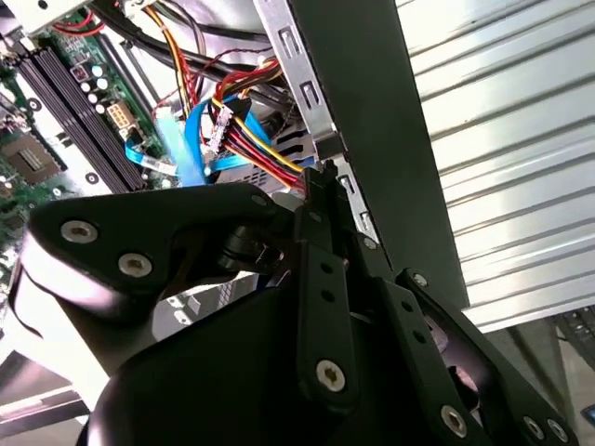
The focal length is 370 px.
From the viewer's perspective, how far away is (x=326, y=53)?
0.144 m

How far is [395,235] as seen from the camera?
19.2 cm

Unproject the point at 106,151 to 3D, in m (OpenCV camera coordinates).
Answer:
(-0.169, -0.062, 0.324)

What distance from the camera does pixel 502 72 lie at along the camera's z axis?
0.314 m

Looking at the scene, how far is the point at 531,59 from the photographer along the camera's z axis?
1.012ft

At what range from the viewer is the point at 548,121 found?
0.337 metres

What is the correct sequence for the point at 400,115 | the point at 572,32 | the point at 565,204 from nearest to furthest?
the point at 400,115 → the point at 572,32 → the point at 565,204

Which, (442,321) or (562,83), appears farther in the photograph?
(562,83)

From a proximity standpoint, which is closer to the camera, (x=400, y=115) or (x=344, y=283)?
(x=344, y=283)

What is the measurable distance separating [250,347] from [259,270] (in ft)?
0.152

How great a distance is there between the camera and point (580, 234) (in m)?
0.406

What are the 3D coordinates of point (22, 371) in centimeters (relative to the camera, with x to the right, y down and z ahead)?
(-24.5, 13.4, 32.6)

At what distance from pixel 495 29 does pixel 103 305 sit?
34.7 centimetres

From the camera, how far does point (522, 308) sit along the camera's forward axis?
0.464 m

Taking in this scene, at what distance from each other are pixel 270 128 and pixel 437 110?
0.514 feet

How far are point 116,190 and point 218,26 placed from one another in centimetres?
17.6

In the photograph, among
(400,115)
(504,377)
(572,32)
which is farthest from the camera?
(572,32)

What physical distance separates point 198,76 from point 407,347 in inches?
9.14

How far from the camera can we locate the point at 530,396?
0.295 ft

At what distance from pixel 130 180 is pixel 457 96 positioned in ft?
1.007

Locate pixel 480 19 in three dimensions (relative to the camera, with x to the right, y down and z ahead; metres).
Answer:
(0.148, -0.162, 0.292)

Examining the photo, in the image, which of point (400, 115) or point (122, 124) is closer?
point (400, 115)

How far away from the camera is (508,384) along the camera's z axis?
0.294 feet
